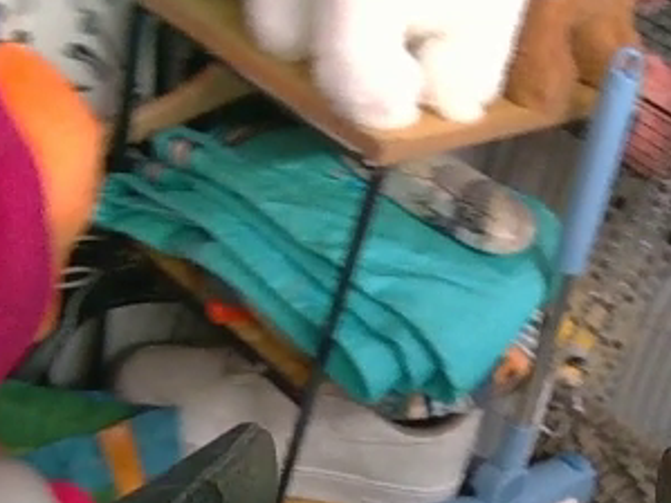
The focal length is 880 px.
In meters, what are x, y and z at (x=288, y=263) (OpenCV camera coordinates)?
(-0.029, 0.009, 0.575)

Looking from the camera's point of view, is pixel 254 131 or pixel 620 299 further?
pixel 620 299

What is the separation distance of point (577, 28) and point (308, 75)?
193 millimetres

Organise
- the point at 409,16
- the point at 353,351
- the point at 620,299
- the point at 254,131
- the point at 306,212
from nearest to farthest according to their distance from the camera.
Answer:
the point at 409,16 < the point at 353,351 < the point at 306,212 < the point at 254,131 < the point at 620,299

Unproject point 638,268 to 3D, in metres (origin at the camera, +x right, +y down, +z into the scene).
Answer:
(0.323, 0.016, 0.905)

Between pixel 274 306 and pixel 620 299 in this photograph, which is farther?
pixel 620 299

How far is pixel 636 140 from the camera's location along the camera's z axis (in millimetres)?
687

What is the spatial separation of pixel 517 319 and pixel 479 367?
2.42 inches

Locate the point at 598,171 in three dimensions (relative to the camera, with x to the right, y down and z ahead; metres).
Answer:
(0.178, -0.055, 0.586)

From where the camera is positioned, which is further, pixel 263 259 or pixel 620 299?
pixel 620 299

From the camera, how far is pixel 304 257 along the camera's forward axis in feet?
1.868

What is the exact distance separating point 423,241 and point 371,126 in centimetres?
15.5

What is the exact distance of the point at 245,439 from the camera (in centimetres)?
14.0

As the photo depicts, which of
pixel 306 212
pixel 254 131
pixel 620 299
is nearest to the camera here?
pixel 306 212

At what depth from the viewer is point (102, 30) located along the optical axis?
23.61 inches

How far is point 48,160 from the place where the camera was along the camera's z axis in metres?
0.502

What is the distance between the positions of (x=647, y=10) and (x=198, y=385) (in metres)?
0.530

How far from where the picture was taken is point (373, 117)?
0.472 meters

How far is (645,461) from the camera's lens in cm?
79.5

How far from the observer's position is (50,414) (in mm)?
661

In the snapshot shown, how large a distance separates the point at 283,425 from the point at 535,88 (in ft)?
1.045

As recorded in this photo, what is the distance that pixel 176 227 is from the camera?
2.004 ft

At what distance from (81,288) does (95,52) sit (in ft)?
0.649
